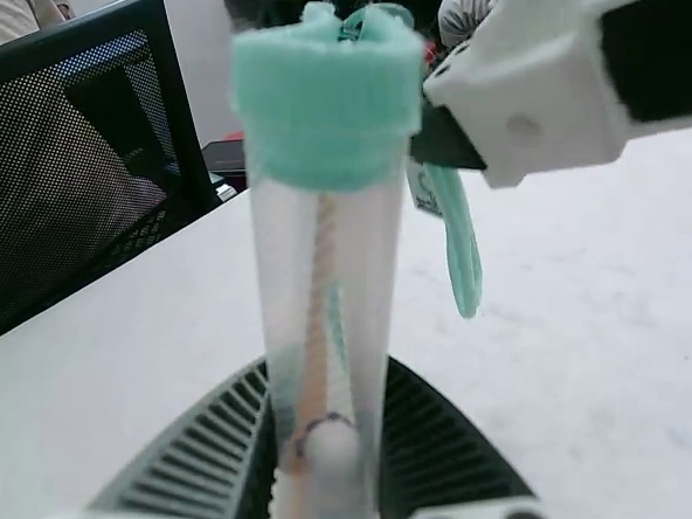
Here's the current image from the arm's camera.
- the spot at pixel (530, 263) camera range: 34.1 centimeters
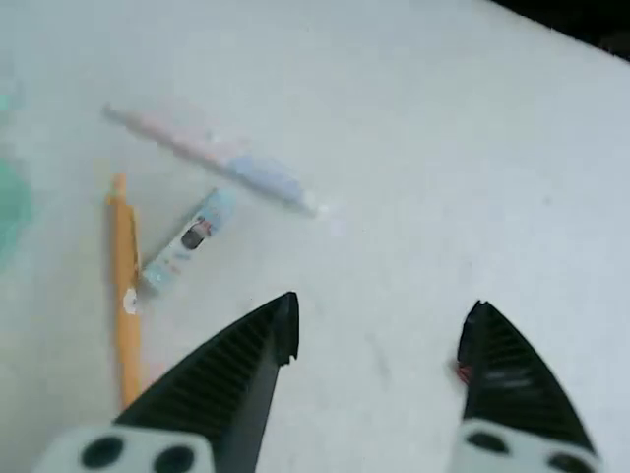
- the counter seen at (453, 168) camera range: 26.7 centimeters
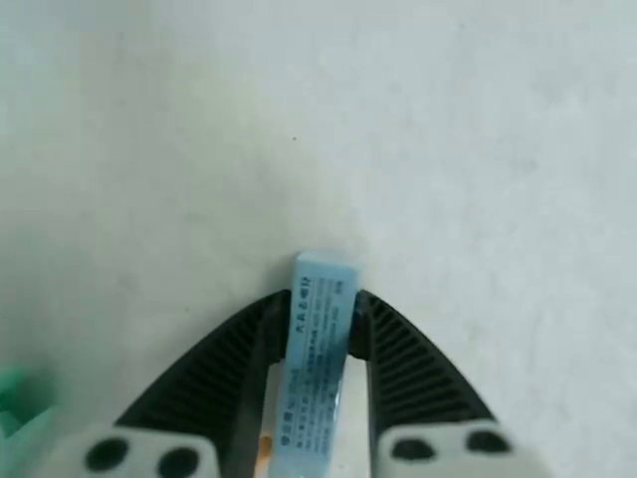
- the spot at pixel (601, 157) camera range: 14.6 centimeters
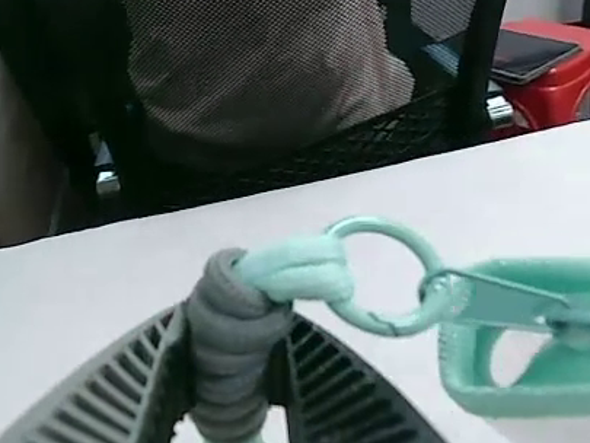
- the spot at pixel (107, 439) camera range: 9.2 centimeters
